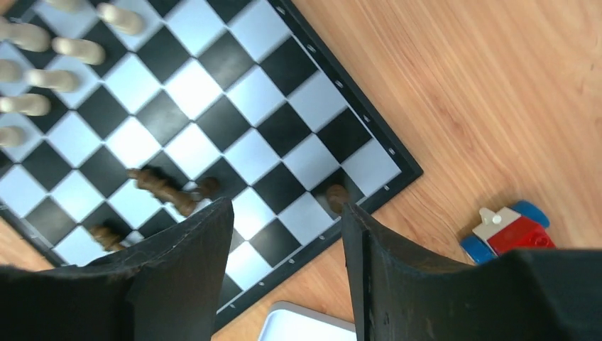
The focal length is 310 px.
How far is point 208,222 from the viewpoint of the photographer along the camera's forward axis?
0.109 meters

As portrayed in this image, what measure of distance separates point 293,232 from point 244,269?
51 millimetres

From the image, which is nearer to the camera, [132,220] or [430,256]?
[430,256]

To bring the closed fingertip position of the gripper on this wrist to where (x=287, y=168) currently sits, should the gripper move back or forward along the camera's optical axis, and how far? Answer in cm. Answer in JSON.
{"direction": "forward", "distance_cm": 8.2}

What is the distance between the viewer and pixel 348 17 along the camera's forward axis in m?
0.226

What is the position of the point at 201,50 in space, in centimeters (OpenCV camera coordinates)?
(-6.8, -8.4, 21.6)

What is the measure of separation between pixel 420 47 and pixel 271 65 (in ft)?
0.374

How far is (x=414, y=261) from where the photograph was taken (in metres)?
0.074

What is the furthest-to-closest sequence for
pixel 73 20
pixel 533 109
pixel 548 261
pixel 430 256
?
pixel 533 109, pixel 73 20, pixel 430 256, pixel 548 261

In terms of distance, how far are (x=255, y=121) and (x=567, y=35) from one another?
0.243 meters

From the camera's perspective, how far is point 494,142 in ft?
0.796

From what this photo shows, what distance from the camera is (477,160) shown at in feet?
0.805

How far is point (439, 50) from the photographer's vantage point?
23.0 centimetres

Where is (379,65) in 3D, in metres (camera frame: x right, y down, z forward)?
(0.062, -0.079, 0.232)

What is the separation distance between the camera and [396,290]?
6.5 cm

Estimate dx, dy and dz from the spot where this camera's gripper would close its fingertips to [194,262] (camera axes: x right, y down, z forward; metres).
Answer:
(-0.026, 0.011, -0.056)

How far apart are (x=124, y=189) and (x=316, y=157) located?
150 mm

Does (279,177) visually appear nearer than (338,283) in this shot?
Yes

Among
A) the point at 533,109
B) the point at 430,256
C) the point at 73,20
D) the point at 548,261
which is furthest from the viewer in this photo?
the point at 533,109

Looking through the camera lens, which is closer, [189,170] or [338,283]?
[189,170]

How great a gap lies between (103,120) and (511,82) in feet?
1.024

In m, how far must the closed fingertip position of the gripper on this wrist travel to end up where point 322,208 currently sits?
0.092

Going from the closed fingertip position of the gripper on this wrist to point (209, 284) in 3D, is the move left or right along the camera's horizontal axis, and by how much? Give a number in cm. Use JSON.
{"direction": "left", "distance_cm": 2.6}

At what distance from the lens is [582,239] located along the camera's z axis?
0.257 metres

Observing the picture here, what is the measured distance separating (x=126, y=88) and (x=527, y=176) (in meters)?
0.321

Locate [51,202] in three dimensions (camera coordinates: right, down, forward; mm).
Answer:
(-194, 26, 238)

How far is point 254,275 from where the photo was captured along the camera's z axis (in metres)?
0.248
